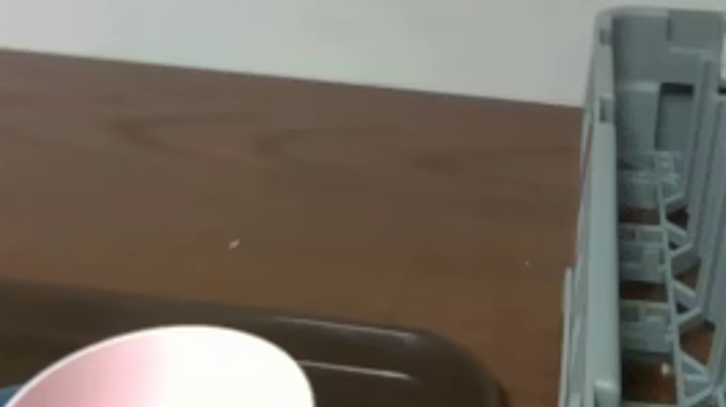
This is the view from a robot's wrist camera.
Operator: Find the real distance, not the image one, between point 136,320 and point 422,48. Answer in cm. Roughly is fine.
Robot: about 29 centimeters
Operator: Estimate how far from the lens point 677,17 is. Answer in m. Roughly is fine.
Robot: about 0.46 meters
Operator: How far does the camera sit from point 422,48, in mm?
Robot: about 612 millimeters
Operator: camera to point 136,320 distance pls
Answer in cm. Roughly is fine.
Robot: about 40 centimeters
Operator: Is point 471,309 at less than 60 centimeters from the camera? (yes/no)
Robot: yes
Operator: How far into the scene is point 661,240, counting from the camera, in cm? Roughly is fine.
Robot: about 42 centimeters
